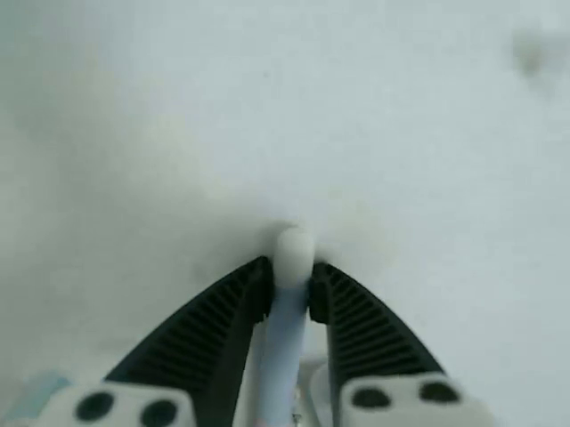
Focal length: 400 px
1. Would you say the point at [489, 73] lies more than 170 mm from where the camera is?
no
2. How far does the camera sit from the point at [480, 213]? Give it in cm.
12.7 cm
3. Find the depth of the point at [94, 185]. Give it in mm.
128 mm
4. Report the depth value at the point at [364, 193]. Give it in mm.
126 mm
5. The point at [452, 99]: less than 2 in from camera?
no
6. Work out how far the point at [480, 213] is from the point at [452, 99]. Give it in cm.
3.8 cm
